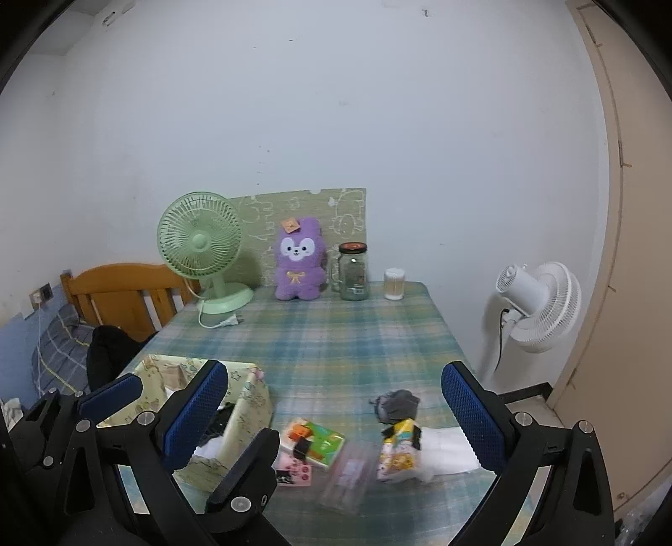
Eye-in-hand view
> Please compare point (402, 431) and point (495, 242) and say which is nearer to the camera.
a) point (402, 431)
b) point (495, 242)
a) point (402, 431)
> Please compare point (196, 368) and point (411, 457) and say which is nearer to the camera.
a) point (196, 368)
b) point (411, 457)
b) point (411, 457)
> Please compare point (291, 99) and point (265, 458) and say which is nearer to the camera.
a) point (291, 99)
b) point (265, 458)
b) point (265, 458)
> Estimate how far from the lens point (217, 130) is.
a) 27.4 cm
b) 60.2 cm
b) 60.2 cm
